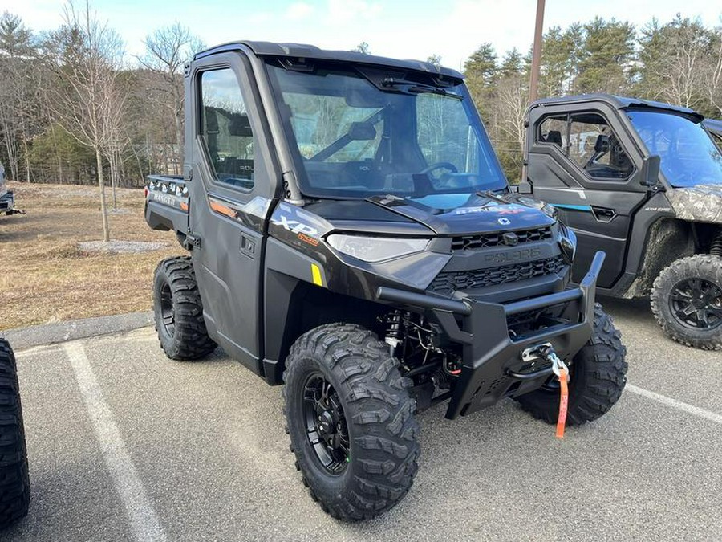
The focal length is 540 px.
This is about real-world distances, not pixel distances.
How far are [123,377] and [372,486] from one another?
8.72 feet

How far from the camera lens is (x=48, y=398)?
383 cm

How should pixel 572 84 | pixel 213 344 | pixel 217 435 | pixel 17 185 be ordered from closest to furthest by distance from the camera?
1. pixel 217 435
2. pixel 213 344
3. pixel 17 185
4. pixel 572 84

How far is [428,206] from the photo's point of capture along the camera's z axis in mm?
2672

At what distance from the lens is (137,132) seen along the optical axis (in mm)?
30766

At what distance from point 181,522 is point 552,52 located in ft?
145

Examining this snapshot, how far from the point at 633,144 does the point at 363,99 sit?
3.39m

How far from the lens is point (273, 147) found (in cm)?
280

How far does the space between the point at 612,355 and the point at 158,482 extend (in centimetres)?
264

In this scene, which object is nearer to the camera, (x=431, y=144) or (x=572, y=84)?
(x=431, y=144)

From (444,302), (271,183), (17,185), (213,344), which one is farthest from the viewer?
(17,185)

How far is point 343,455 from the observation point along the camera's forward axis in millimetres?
2688

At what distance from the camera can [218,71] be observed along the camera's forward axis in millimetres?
3309

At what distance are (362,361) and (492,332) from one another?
587 mm

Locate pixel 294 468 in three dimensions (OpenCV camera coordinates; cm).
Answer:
(-38, 111, 302)

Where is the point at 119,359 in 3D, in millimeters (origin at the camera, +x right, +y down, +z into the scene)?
(-2046, 746, 4559)

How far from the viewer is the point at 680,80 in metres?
26.0

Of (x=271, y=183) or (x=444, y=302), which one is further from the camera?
(x=271, y=183)

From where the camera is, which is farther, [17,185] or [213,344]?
[17,185]

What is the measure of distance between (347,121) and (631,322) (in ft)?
14.2

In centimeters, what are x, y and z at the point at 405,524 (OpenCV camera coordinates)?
(21, 120, 255)

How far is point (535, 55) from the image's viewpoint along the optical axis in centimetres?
948

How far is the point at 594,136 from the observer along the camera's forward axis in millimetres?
5660
